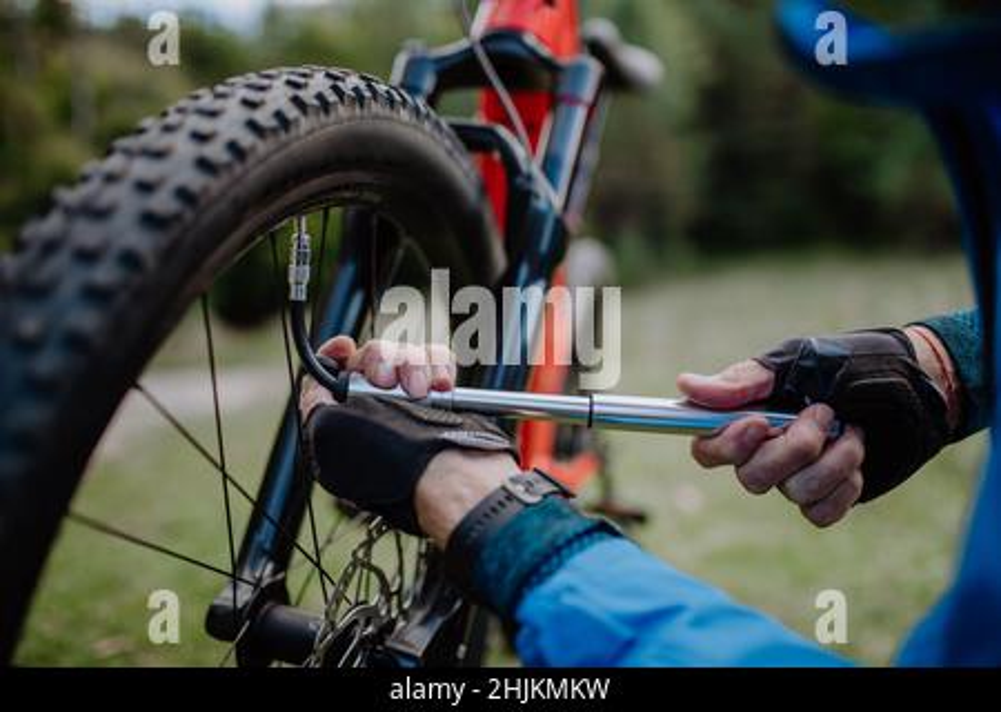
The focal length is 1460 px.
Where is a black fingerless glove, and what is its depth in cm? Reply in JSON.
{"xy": [390, 450], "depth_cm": 83.1}
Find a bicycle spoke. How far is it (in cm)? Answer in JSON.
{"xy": [294, 397], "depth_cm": 98.1}
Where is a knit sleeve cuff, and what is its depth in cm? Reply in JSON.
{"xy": [532, 550], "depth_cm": 78.1}
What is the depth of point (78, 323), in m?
0.686
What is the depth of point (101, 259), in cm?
70.0
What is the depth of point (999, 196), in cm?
72.1
